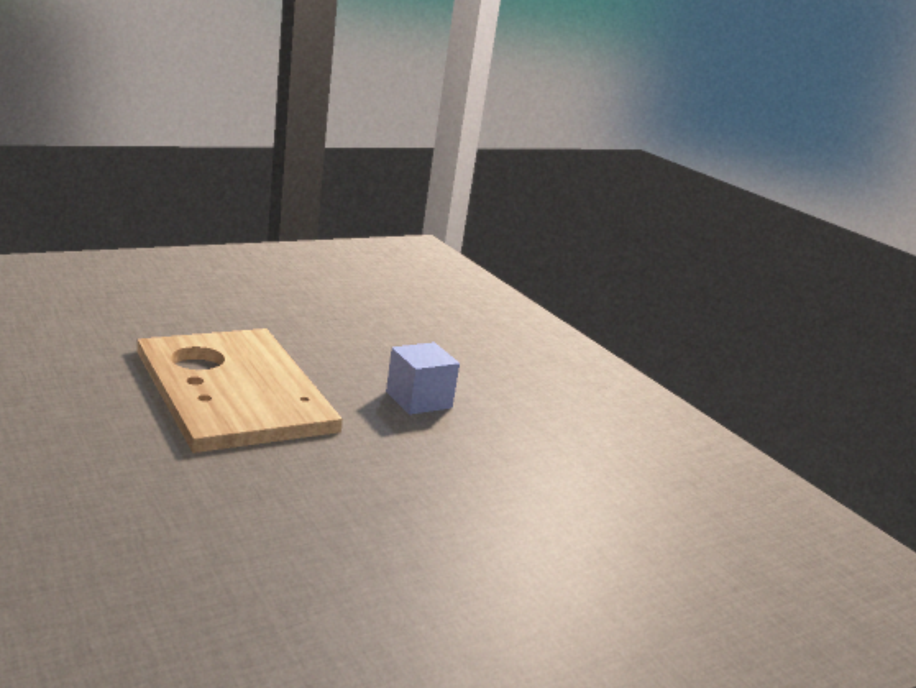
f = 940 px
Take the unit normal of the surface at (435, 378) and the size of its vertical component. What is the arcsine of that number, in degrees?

~0 degrees

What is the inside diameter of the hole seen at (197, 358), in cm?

~4cm

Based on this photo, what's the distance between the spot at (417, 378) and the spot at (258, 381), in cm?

~12cm

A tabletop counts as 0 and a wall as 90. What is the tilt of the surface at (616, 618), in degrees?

~0 degrees

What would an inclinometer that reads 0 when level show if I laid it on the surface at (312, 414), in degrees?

~2 degrees

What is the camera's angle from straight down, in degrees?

~67 degrees

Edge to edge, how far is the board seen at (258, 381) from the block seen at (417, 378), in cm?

~6cm

